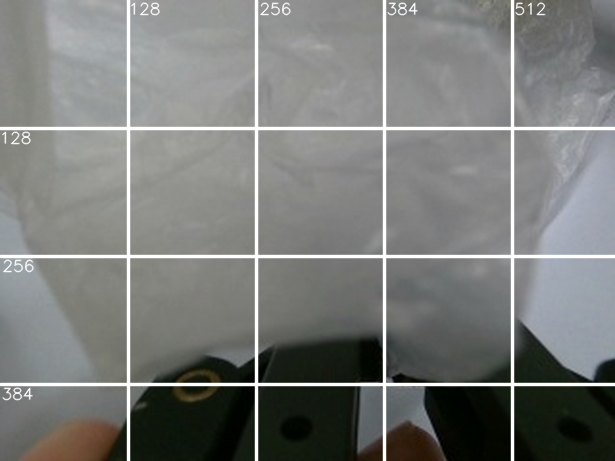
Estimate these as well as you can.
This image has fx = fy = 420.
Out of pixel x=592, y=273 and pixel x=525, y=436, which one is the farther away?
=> pixel x=592, y=273
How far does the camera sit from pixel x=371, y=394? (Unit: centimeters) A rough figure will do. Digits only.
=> 9
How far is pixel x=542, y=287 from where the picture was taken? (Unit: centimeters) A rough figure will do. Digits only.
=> 13
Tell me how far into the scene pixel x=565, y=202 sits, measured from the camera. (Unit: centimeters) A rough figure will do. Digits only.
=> 15
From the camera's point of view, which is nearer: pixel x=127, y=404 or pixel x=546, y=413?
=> pixel x=546, y=413
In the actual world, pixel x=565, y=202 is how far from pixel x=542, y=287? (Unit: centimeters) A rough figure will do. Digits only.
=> 4
